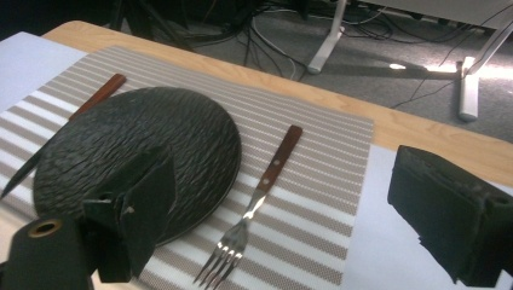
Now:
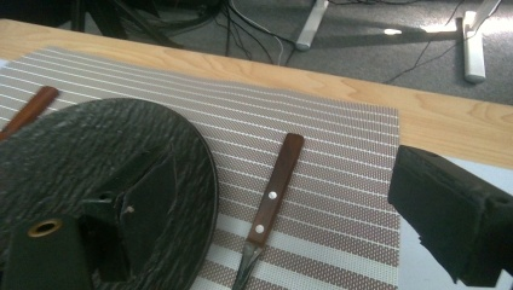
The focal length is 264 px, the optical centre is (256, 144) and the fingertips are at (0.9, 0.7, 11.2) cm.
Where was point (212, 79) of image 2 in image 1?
[238, 83]
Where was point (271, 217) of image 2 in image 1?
[274, 177]
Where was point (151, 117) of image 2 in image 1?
[197, 103]
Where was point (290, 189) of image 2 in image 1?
[289, 162]
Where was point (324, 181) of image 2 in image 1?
[313, 160]
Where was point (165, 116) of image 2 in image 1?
[206, 103]
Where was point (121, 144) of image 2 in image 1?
[173, 119]
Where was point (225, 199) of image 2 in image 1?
[243, 163]
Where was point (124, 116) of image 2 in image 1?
[177, 100]
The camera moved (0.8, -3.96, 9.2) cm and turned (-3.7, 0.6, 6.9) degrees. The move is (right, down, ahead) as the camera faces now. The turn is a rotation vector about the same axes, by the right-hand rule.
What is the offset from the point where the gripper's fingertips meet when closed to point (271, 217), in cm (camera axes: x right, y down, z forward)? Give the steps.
Match in image 1: (274, 177)
Lens distortion: small
Corrected for the turn = (274, 177) rotated by (3.7, -0.6, -6.9) degrees = (274, 158)
Disparity in y = 158 - 217 = -59 px
Pixels from centre = 158 - 144 = 14 px
Depth = (focal length · move down - pixels from centre · move ahead) / disparity = (264 · (-3.96) - 14 · 9.2) / (-59) = (-1045.44 - 128.8) / (-59) = -1174.24 / (-59) = 19.9 cm
Right of the camera = (x - centre x) · depth / focal length = (271 - 256) · 19.9 / 264 = 1.1 cm
Down from the camera = (y - centre y) · depth / focal length = (217 - 144) · 19.9 / 264 = 5.5 cm
From the fingertips = (right, down, depth) - fingertips = (1.1, 5.5, 19.9) - (0.9, 0.7, 11.2) = (0.2, 4.8, 8.7) cm
Between the fingers? no
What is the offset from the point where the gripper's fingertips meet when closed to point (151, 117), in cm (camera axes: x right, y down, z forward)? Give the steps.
Match in image 1: (197, 103)
Lens distortion: small
Corrected for the turn = (197, 103) rotated by (3.7, -0.6, -6.9) degrees = (188, 93)
Disparity in x = 188 - 151 = 37 px
Pixels from centre = 188 - 256 = -68 px
Depth = (focal length · move right - pixels from centre · move ahead) / disparity = (264 · 0.8 - (-68) · 9.2) / 37 = (211.2 - (-625.6)) / 37 = 836.8 / 37 = 22.6 cm
Right of the camera = (x - centre x) · depth / focal length = (151 - 256) · 22.6 / 264 = -9.0 cm
Down from the camera = (y - centre y) · depth / focal length = (117 - 144) · 22.6 / 264 = -2.3 cm
From the fingertips = (right, down, depth) - fingertips = (-9.0, -2.3, 22.6) - (0.9, 0.7, 11.2) = (-9.9, -3.0, 11.4) cm
Between the fingers? no
